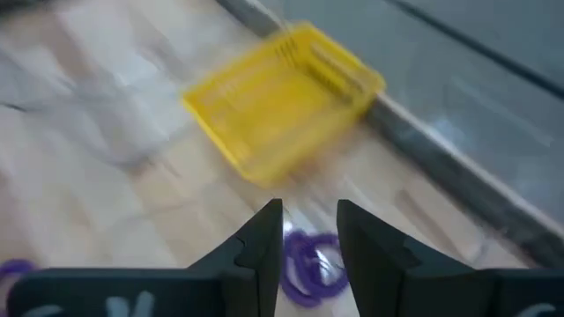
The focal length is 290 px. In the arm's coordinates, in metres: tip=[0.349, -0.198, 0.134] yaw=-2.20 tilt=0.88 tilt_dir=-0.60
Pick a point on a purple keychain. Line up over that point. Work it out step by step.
Purple keychain: pixel (303, 263)
Spot straight below the gripper: (300, 269)
Offset right in the image ≈ 0.003 m
Offset up in the image ≈ 0.005 m
Image right, in the arm's axes = (cos(yaw), sin(yaw)) = (cos(-2.20), sin(-2.20)) = (-0.589, -0.808)
Image up, in the arm's axes = (-sin(yaw), cos(yaw)) = (0.808, -0.589)
Move = offset right × image right + offset up × image up = 0.003 × (-0.589, -0.808) + 0.005 × (0.808, -0.589) = (0.002, -0.005) m
Target = tip + move = (0.349, -0.198) + (0.002, -0.005) = (0.351, -0.203) m
Length of the move = √(0.002² + (-0.005)²) = 0.005 m
Lined up already (within 0.02 m)? 0.005 < 0.02, so yes
